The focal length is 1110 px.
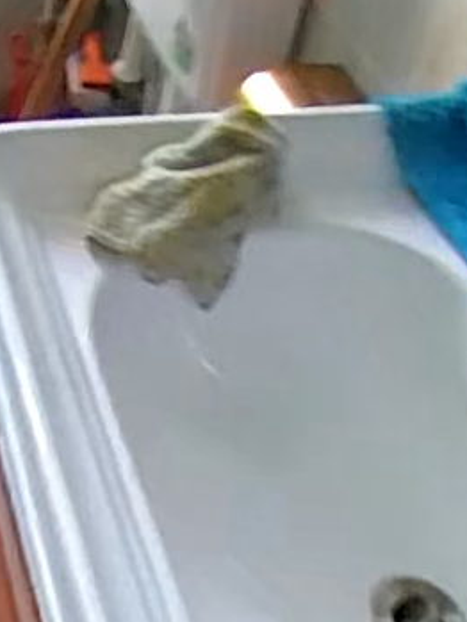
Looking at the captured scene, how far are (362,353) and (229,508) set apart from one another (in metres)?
0.141

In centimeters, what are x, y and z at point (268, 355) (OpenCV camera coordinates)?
(2.4, 3.0, 79.6)

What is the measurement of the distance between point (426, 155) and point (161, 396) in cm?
28.3

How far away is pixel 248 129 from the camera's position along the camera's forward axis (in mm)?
805

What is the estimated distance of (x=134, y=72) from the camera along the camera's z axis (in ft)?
5.511

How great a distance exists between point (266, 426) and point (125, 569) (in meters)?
0.246

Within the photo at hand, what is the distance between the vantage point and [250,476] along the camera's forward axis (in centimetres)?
79.6

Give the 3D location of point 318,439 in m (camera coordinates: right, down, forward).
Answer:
(0.057, 0.087, 0.797)

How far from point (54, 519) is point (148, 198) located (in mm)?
268

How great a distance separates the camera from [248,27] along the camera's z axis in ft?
4.647

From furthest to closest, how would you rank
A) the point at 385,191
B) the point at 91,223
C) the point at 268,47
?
the point at 268,47
the point at 385,191
the point at 91,223

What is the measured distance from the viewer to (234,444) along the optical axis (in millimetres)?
799

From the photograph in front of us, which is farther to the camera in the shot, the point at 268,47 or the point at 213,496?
the point at 268,47

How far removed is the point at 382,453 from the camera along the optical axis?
2.593 feet

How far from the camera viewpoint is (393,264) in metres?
0.803

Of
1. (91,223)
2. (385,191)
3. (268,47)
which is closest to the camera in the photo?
(91,223)

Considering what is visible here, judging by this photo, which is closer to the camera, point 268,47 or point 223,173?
point 223,173

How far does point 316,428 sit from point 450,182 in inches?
8.71

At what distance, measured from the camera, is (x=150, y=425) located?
0.796 metres

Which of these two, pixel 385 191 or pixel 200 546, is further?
pixel 385 191

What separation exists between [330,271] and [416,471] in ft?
0.476

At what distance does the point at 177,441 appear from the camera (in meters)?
0.797

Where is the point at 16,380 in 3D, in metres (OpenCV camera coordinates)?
(-0.121, 0.039, 0.619)
